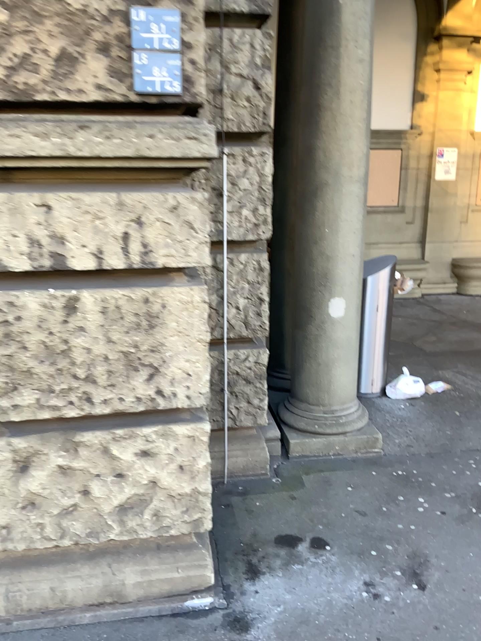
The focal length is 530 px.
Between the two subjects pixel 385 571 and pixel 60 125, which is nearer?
pixel 60 125

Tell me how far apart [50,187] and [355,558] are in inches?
75.7

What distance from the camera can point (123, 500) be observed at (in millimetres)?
1936

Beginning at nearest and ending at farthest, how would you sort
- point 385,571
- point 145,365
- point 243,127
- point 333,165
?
point 145,365
point 385,571
point 243,127
point 333,165

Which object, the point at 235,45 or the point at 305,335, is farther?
the point at 305,335

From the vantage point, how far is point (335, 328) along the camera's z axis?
3088 mm

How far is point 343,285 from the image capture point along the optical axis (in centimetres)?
303

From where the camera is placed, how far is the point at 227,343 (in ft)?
9.00

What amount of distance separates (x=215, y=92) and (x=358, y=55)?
1.46 metres

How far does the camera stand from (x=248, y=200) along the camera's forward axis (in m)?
2.60

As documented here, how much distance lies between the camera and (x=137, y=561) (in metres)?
2.03

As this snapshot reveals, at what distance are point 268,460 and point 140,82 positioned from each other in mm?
2159

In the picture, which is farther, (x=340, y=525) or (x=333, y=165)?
(x=333, y=165)

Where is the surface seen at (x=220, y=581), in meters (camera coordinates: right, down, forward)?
(-0.08, 1.08, 2.14)

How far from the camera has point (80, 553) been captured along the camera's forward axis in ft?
6.57

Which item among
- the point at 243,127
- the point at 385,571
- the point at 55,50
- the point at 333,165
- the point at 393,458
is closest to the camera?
the point at 55,50

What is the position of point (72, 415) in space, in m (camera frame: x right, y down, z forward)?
(-0.58, 0.35, 1.84)

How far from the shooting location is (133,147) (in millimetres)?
1626

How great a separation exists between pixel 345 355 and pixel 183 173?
1.78 metres

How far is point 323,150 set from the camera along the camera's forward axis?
2.86 meters

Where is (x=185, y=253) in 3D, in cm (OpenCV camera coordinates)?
(-18, -20, 176)

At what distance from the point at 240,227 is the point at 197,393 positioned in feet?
3.38

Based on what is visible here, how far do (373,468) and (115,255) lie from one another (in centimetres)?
204
